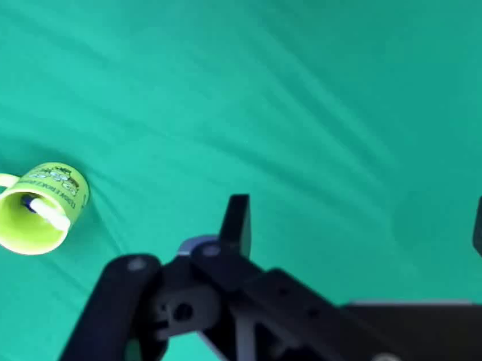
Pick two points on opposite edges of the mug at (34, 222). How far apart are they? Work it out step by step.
Real size ≈ 9.8 cm
Opposite edges: (25, 174), (40, 254)
Apparent size = √((40 − 25)² + (254 − 174)²) = 81 px
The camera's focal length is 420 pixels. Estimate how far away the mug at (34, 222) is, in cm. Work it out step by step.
Depth = focal length × real size / apparent size = 420 × 9.8 / 81 = 50.8 cm
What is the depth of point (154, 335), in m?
0.112
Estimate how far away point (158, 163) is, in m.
0.591
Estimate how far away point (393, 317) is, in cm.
9.2
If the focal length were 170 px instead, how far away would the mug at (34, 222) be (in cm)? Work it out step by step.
Depth = focal length × real size / apparent size = 170 × 9.8 / 81 = 20.6 cm
